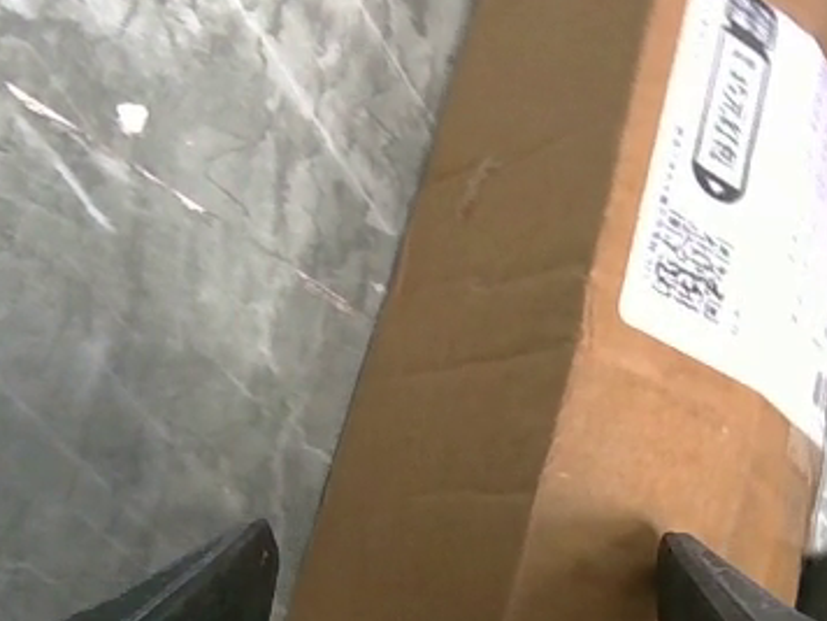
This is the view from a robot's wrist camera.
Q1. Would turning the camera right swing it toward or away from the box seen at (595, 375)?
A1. Toward

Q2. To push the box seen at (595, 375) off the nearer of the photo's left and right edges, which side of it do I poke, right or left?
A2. Left

